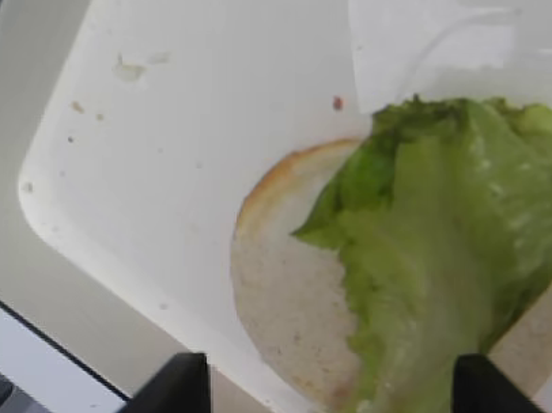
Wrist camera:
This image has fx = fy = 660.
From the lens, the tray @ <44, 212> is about 230 mm away.
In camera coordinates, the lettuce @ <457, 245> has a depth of 147 mm.
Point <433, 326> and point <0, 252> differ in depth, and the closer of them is point <433, 326>.
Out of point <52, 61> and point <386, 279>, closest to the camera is point <386, 279>.
